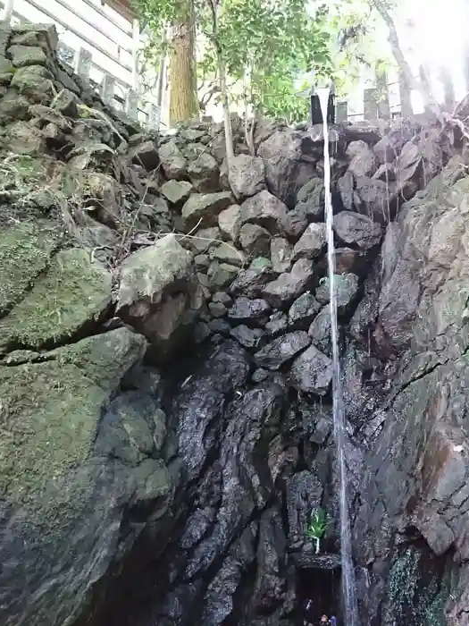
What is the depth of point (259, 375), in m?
7.28
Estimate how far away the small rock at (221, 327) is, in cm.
747.7
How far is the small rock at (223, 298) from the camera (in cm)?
773.0
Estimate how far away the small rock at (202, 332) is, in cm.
688.7
